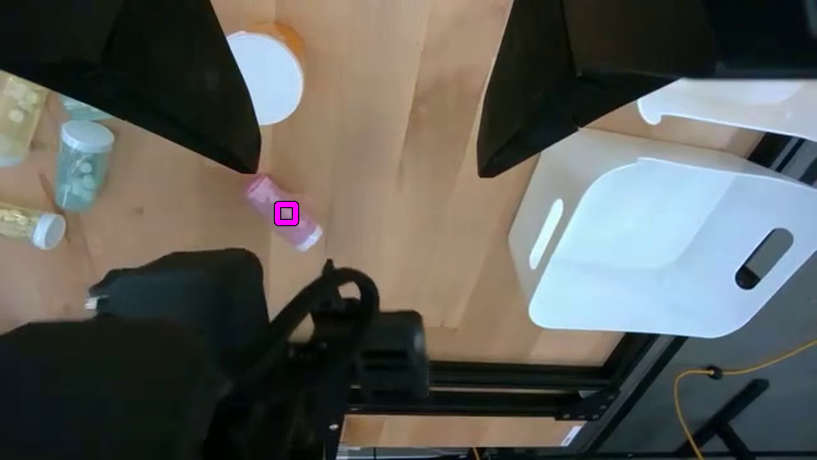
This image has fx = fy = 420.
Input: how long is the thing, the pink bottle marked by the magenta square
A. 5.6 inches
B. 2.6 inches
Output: B
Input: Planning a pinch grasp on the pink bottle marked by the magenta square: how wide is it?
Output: 0.9 inches
